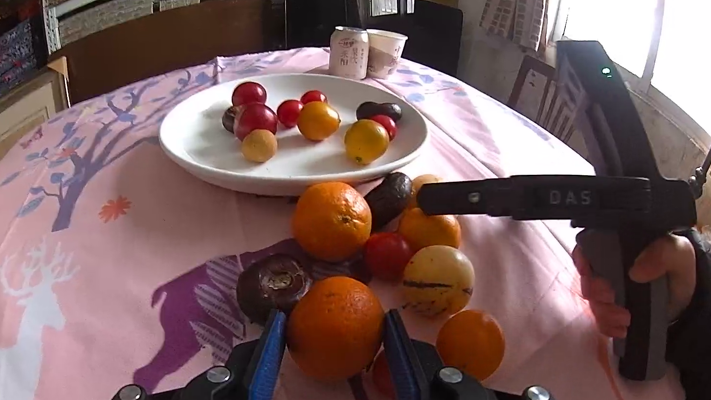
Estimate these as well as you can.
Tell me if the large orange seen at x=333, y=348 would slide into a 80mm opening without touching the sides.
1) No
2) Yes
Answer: 2) Yes
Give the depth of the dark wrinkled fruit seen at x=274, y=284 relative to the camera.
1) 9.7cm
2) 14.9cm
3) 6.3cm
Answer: 2) 14.9cm
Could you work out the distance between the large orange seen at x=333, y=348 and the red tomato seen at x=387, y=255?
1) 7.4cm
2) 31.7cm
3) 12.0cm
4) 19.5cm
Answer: 1) 7.4cm
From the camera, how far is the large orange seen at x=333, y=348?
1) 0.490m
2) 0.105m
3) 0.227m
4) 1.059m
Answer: 2) 0.105m
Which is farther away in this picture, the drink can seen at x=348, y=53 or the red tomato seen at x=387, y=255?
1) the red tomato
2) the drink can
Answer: 2) the drink can
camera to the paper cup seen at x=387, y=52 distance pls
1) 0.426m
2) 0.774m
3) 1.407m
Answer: 1) 0.426m
